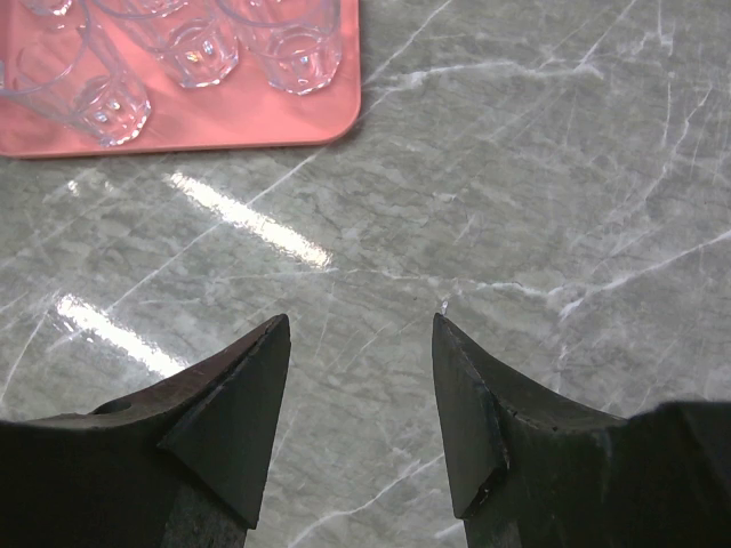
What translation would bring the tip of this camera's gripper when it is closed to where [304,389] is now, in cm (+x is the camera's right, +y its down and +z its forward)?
(-4.5, 6.6, 17.2)

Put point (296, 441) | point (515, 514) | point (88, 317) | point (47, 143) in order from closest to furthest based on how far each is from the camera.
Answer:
point (515, 514) < point (296, 441) < point (88, 317) < point (47, 143)

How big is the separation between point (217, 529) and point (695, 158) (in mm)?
404

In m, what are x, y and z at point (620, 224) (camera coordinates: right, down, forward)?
(0.186, -0.036, 0.336)

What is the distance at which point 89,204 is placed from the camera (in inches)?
13.86

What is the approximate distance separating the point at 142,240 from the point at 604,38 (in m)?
0.405

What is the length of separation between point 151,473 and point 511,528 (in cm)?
5.4

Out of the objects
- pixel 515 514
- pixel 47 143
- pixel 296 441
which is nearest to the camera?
pixel 515 514

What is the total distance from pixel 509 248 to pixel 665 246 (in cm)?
11.6

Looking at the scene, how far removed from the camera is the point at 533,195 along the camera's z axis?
0.342 m

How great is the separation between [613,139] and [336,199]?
0.222 m

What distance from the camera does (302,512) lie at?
1.007ft

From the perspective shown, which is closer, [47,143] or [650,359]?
[650,359]

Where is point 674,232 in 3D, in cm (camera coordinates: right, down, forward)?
(22.5, -3.0, 33.4)

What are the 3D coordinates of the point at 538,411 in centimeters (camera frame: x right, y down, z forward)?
(2.7, 2.3, 7.3)

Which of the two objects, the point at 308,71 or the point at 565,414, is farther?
the point at 308,71

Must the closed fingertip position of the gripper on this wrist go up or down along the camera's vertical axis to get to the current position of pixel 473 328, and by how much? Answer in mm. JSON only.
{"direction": "down", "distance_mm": 22}

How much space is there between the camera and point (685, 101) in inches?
13.88

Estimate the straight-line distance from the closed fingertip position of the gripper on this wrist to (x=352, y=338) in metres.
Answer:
0.180

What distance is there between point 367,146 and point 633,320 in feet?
0.777

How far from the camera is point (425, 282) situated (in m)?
0.333

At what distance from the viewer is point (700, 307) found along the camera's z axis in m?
0.323

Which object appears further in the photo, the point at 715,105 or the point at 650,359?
the point at 715,105

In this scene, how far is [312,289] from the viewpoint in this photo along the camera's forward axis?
1.096 ft

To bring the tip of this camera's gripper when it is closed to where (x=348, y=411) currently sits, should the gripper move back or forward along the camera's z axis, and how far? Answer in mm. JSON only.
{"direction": "forward", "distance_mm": 168}

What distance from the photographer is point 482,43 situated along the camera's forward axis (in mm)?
367

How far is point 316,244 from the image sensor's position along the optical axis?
34.0 cm
